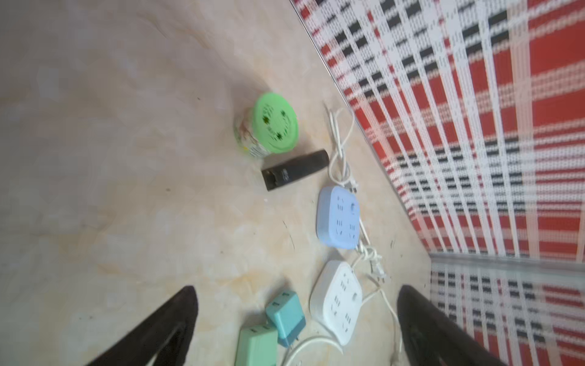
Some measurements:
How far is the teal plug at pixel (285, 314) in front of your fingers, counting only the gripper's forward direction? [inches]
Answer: 3.8 in
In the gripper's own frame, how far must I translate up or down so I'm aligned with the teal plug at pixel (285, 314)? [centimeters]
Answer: 16.2 cm down
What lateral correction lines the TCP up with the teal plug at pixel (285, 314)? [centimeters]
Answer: 1.2 cm left
